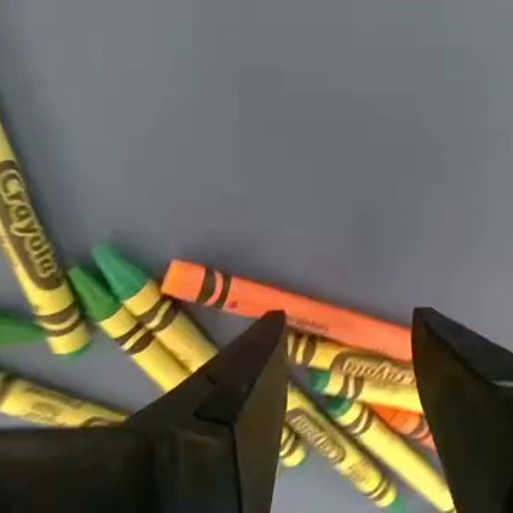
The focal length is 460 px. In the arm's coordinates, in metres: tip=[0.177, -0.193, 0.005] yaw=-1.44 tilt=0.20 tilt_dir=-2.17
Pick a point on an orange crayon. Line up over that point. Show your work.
Orange crayon: at (277, 298)
Where the gripper would land: (343, 311)
Error right in the image ~ -0.016 m
Error up in the image ~ 0.006 m
Image right, in the arm's axes = (cos(yaw), sin(yaw)) = (cos(-1.44), sin(-1.44)) = (0.130, -0.991)
Image up, in the arm's axes = (-sin(yaw), cos(yaw)) = (0.991, 0.130)
Move = error right * image right + error up * image up = -0.016 * (0.130, -0.991) + 0.006 * (0.991, 0.130) = (0.004, 0.017) m
Target = tip + move = (0.177, -0.193) + (0.004, 0.017) = (0.181, -0.176) m
Distance to move = sqrt(0.004**2 + 0.017**2) = 0.017 m
Lined up before the move (within 0.02 m)? 0.017 < 0.02, so yes
